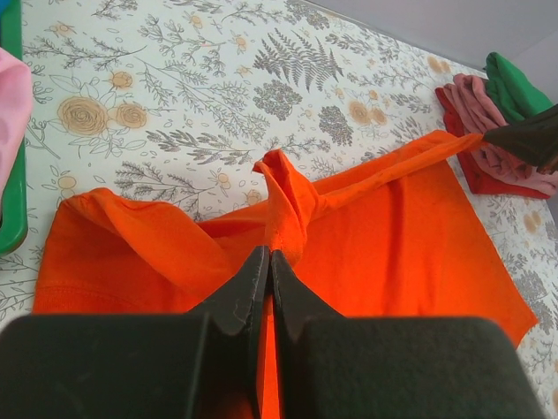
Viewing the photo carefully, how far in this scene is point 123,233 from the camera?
246 millimetres

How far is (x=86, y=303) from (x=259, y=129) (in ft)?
0.818

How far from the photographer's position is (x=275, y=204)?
0.172 m

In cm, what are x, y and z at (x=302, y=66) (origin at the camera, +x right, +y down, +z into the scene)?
(3.2, -19.4, 47.3)

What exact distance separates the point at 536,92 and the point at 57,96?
0.767 metres

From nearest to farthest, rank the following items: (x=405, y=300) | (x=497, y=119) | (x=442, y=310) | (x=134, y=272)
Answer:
(x=134, y=272)
(x=405, y=300)
(x=442, y=310)
(x=497, y=119)

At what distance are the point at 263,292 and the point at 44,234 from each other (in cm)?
23.7

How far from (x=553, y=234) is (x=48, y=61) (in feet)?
2.863

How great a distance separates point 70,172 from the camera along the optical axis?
10.98 inches

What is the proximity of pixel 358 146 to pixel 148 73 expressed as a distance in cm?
27.9

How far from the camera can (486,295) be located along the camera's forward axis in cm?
51.0

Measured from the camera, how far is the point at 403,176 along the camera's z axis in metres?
0.480

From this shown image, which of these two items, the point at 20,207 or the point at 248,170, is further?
the point at 248,170

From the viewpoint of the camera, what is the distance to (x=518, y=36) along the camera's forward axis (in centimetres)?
75.6

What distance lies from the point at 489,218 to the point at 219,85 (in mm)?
497

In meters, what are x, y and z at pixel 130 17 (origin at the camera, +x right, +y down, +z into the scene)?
(-0.156, -0.201, 0.358)

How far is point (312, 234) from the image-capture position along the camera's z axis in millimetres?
377

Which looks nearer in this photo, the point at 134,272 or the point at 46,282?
the point at 46,282

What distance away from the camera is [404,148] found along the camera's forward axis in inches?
19.98

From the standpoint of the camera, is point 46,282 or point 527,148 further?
point 527,148

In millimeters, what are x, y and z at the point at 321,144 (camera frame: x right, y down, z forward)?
(54, -82, 442)

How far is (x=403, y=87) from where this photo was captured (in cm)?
58.8

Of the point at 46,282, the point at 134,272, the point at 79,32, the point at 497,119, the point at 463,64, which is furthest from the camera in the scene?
the point at 463,64
